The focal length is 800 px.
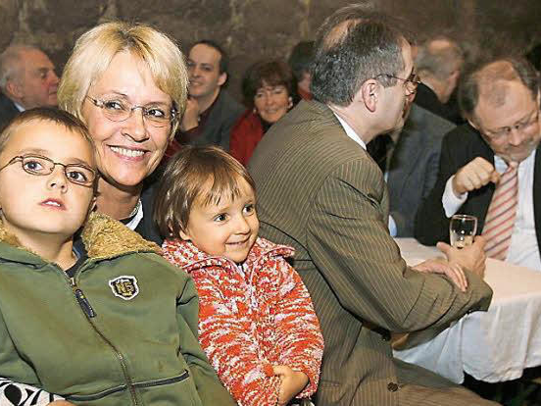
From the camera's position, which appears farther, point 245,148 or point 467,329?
point 245,148

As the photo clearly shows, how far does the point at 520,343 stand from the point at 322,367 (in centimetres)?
88

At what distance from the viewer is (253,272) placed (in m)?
2.17

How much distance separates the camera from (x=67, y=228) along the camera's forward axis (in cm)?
179

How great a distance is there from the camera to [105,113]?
7.19ft

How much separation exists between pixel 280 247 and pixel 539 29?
23.7 feet

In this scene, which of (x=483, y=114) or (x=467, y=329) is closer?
(x=467, y=329)

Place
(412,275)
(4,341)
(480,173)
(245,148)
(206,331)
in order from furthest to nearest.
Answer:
(245,148)
(480,173)
(412,275)
(206,331)
(4,341)

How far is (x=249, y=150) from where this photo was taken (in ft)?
18.9

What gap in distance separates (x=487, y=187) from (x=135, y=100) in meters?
1.90

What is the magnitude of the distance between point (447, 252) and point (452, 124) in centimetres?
202

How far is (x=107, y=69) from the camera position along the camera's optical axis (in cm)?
218

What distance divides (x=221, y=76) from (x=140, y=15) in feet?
2.68

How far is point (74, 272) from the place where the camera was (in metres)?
1.88

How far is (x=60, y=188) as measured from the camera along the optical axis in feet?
5.83

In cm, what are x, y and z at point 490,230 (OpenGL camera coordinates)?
(99, -13, -357)

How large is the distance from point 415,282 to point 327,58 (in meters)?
0.85

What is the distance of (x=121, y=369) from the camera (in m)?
1.73

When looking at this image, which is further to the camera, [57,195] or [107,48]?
[107,48]

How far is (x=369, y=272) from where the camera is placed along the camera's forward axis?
7.42 feet

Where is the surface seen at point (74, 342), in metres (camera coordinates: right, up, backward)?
(-0.41, -0.29, -1.70)

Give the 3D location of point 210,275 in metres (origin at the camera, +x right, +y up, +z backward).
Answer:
(-0.16, -0.19, -2.07)

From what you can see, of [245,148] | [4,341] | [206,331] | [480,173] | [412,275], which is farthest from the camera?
[245,148]
